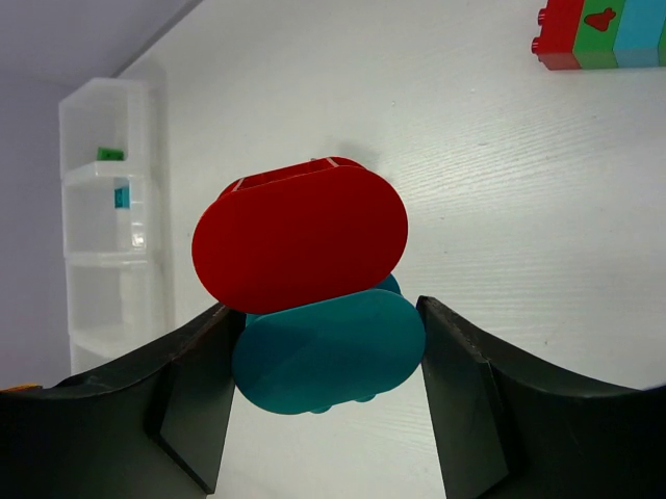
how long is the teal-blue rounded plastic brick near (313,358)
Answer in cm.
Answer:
~6.1 cm.
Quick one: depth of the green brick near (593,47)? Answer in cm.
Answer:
~21.7 cm.
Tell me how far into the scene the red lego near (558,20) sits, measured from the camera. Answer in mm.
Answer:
~227 mm.
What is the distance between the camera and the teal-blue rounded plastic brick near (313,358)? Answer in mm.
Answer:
~128 mm.
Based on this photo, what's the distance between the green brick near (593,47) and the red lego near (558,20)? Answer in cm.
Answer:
~2.6 cm.
